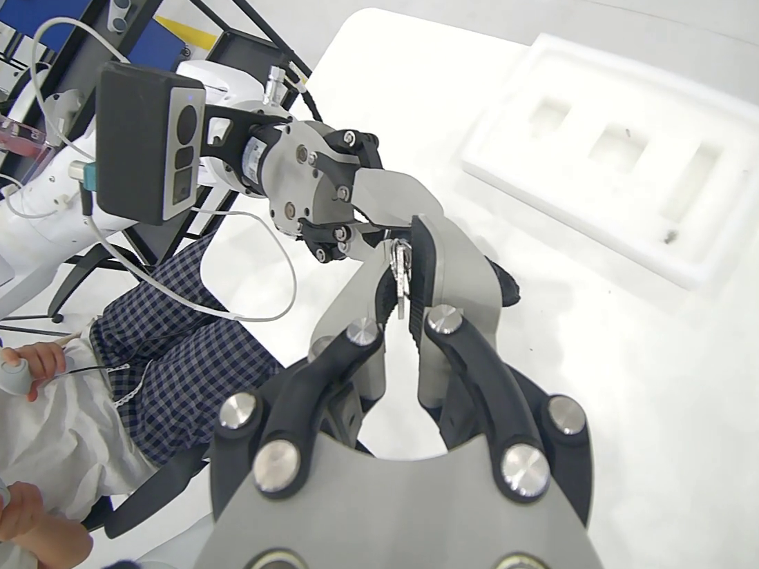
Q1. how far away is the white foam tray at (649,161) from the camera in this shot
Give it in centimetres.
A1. about 36.9 cm

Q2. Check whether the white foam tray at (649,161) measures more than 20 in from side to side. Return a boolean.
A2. false

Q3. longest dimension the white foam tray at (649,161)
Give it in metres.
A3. about 0.323 m

